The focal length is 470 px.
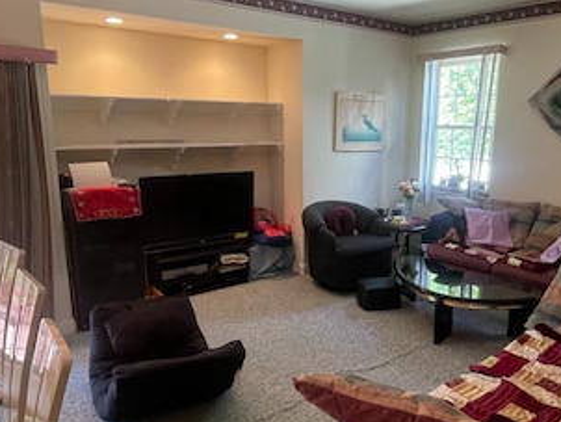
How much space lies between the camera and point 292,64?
15.1 feet

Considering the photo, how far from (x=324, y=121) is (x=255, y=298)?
6.16 feet

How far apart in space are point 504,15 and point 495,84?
62 cm

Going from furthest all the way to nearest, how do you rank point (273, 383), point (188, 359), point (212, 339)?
point (212, 339)
point (273, 383)
point (188, 359)

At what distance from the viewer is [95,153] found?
4.08 metres

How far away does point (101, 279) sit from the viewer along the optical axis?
144 inches

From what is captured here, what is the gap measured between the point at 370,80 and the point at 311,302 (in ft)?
8.08

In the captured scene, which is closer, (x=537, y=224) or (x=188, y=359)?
(x=188, y=359)

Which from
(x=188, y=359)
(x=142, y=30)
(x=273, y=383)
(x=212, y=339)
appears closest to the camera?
(x=188, y=359)

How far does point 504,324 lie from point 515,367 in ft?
5.05

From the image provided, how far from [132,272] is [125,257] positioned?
0.14 m

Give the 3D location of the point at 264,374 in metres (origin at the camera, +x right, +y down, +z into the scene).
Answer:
(-0.07, 0.98, 2.81)

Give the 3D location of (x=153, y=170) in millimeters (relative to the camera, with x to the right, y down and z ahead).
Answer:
(-1097, -360, 4397)

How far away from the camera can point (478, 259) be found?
364 centimetres

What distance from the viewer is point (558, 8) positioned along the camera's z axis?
151 inches

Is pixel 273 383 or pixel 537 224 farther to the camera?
pixel 537 224

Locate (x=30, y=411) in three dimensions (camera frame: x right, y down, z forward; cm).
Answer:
(-67, 55, 136)

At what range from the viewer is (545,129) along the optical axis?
4.02 m

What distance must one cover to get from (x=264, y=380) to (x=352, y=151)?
287 cm

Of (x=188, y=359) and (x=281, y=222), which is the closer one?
(x=188, y=359)

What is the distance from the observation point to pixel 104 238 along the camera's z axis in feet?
11.9

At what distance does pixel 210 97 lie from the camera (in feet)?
15.1

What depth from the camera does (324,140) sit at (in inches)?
187
